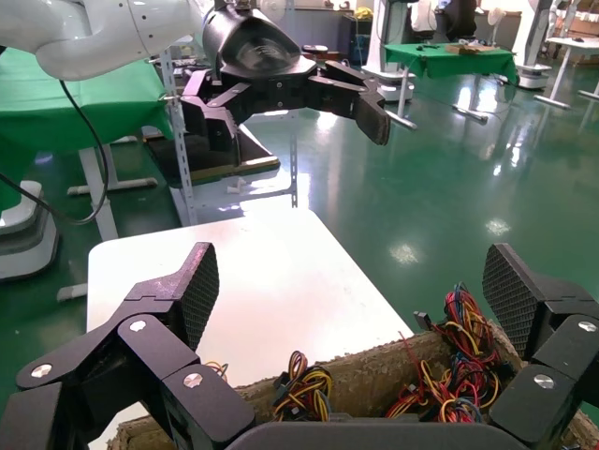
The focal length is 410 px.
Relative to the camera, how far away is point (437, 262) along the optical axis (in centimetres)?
193.6

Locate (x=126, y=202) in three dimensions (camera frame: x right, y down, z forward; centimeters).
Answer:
(-92.9, -12.4, 226.0)

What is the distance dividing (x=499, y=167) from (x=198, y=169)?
85.85 inches

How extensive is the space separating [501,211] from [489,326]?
2158mm

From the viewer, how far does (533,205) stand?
7.897ft

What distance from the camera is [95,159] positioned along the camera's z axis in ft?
4.57

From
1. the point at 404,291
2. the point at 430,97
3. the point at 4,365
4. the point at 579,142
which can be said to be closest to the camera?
the point at 4,365

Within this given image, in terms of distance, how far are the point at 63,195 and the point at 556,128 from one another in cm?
391.6

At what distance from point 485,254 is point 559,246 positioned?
17.74 inches

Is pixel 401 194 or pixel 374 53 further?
pixel 374 53

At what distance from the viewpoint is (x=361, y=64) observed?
5.01 meters

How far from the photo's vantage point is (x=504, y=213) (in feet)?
7.64

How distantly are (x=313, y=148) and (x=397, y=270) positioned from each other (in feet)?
5.08

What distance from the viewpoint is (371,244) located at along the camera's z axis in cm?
206.8

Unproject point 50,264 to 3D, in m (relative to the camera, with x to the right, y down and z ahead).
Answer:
(-1.058, 0.170, 1.788)

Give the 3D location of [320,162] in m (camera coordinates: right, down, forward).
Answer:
(0.155, -0.446, 2.934)

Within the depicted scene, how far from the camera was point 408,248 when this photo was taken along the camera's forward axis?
2028 millimetres

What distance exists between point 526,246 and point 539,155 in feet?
4.47

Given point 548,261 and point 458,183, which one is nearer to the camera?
point 548,261

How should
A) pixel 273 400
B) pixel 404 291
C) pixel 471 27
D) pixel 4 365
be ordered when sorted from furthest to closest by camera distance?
pixel 471 27, pixel 404 291, pixel 4 365, pixel 273 400

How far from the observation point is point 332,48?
16.689ft

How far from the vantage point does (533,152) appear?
10.149ft

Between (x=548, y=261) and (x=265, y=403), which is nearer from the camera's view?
(x=265, y=403)
